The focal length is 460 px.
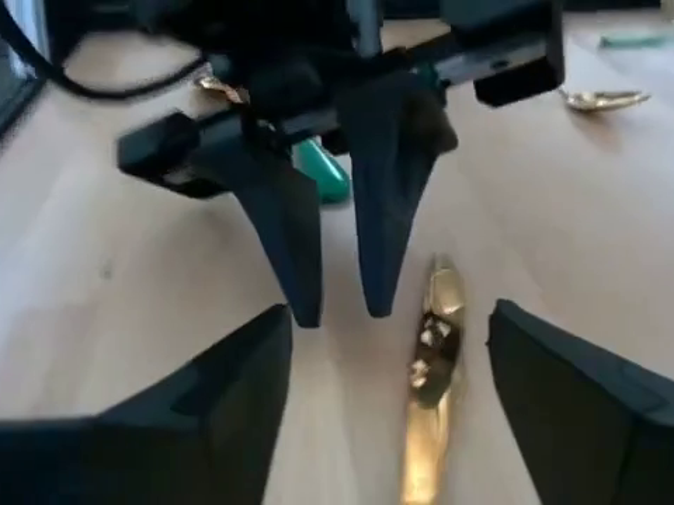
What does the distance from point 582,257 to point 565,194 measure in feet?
0.163

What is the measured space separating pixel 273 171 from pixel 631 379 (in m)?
0.132

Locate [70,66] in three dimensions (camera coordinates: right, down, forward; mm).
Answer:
(-236, -165, 408)

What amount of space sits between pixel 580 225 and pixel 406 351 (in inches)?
4.66

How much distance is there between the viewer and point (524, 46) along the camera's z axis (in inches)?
6.06

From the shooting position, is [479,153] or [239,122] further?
[479,153]

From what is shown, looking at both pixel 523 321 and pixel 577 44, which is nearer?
pixel 523 321

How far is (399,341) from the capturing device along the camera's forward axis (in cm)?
17.3

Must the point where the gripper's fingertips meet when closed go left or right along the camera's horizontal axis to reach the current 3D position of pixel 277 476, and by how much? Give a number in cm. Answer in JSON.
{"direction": "left", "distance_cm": 3.2}

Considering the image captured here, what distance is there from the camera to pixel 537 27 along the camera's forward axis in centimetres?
14.8

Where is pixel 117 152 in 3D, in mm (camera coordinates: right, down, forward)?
(-93, -42, 195)

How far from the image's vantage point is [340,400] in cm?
15.5

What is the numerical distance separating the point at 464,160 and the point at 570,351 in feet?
0.667

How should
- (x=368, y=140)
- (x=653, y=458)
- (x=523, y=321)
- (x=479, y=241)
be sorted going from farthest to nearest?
(x=479, y=241)
(x=368, y=140)
(x=523, y=321)
(x=653, y=458)

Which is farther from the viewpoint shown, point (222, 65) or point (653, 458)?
point (222, 65)

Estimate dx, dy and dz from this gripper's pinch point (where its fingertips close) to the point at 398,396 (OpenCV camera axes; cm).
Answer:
(0.8, 3.1, 4.7)

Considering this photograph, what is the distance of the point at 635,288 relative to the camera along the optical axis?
0.189 meters

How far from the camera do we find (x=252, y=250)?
0.214 m

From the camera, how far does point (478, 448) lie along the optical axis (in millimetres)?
142

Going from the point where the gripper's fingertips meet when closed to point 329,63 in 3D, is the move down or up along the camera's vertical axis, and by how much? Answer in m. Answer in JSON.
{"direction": "up", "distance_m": 0.087}

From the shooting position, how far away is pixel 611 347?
16.8 centimetres

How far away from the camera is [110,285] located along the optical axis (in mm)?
198

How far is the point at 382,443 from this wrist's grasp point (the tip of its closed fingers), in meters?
0.055

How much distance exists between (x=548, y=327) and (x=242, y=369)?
6.0cm

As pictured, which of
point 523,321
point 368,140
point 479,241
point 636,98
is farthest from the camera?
point 636,98

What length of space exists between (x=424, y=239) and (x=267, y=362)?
14.6 centimetres

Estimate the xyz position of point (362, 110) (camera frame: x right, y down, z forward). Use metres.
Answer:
(0.009, -0.048, 0.152)
